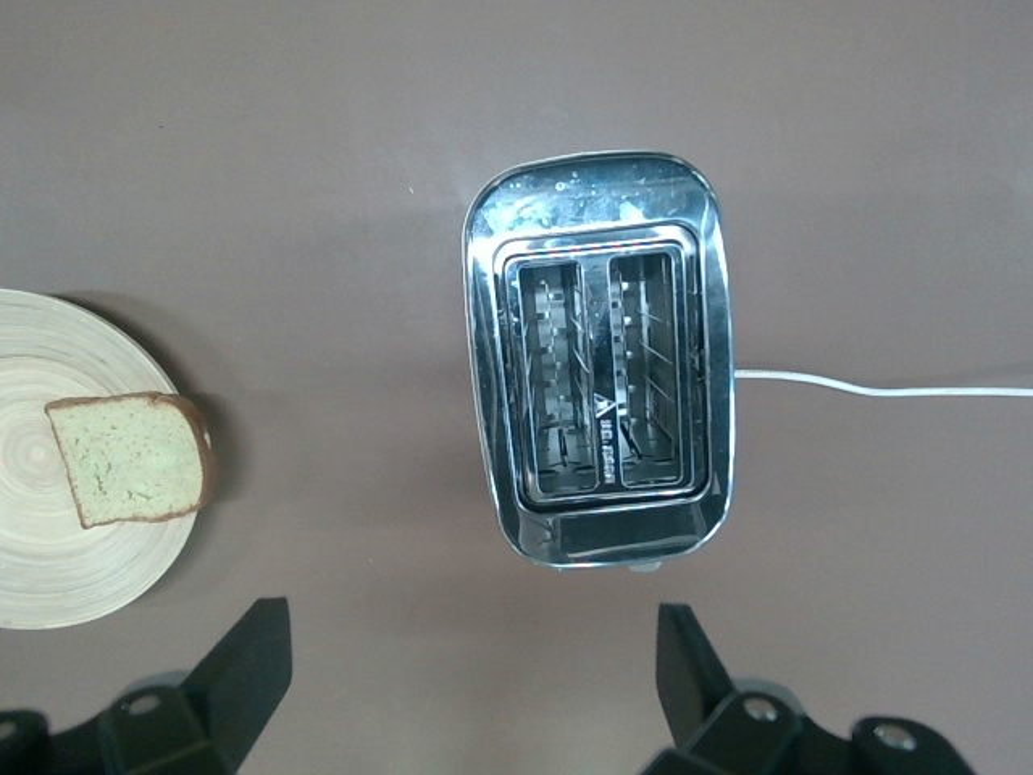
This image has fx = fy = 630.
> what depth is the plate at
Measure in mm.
580 mm.
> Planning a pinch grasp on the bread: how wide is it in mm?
131 mm.
